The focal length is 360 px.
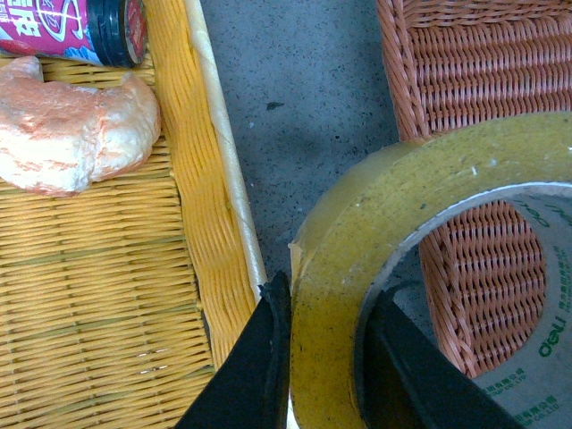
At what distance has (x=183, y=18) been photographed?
19.2cm

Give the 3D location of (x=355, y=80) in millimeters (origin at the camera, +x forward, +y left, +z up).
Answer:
(276, -54, 108)

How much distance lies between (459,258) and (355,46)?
0.18 m

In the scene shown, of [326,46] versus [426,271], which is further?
[326,46]

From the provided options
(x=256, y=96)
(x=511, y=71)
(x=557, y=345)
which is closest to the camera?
(x=557, y=345)

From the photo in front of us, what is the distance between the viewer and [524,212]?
117 mm

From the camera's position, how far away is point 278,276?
0.315ft

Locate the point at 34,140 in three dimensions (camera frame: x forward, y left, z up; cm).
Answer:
(17.7, 12.6, 4.0)

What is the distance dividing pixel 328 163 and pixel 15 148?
7.41 inches

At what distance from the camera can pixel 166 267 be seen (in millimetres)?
231

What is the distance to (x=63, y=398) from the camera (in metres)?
0.21

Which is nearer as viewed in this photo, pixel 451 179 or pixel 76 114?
pixel 451 179

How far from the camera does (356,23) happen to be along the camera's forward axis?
11.12 inches

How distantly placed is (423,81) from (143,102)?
199 mm

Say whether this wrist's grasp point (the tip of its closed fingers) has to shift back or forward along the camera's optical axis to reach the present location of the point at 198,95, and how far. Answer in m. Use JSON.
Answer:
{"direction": "forward", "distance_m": 0.090}

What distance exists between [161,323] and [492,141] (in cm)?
21.2

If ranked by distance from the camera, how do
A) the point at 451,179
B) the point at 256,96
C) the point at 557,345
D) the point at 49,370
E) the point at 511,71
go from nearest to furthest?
the point at 451,179, the point at 557,345, the point at 49,370, the point at 256,96, the point at 511,71

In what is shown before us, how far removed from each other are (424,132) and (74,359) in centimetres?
25.2

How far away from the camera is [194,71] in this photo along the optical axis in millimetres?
192

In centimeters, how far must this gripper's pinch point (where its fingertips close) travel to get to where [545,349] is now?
8.5

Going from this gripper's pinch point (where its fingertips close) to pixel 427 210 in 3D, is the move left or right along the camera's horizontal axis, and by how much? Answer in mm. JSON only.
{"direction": "right", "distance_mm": 20}

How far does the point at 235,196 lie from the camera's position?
0.598ft

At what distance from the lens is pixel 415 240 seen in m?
0.08

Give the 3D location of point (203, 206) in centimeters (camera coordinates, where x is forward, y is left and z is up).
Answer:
(20.5, 4.7, 0.7)

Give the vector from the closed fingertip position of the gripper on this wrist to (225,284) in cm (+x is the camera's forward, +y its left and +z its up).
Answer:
(9.8, 4.4, -1.8)

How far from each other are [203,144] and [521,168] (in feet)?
0.51
